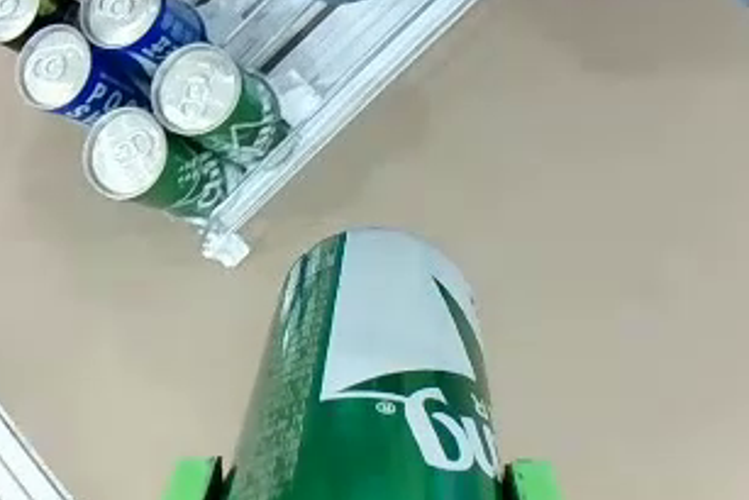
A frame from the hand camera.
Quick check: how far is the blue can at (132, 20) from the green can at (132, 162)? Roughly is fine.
8cm.

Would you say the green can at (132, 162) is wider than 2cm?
Yes.

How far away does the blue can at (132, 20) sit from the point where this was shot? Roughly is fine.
48cm.

